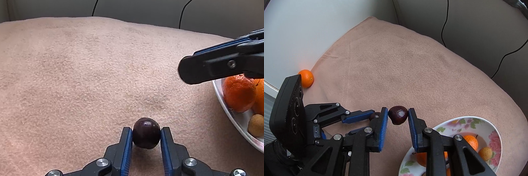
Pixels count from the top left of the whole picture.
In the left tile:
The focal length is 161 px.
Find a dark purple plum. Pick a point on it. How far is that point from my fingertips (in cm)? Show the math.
Where the fingertips would meet: pixel (146, 132), depth ~ 13.1 cm
Dark purple plum: pixel (146, 132), depth ~ 11.2 cm
Ahead = object depth - fingertip depth = 11.2 - 13.1 = -1.9 cm
Right of the fingertips ~ 0.0 cm
Down from the fingertips ~ -0.5 cm
Distance = sqrt(ahead**2 + right**2 + down**2) = sqrt((-1.9)**2 + 0.0**2 + (-0.5)**2) = 2.0 cm
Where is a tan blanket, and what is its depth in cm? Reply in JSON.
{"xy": [58, 87], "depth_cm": 14.5}
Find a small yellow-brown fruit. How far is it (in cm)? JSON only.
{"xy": [257, 125], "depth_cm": 14.9}
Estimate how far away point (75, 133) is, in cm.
12.1
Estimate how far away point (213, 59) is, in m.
0.09
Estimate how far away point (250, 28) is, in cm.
47.9
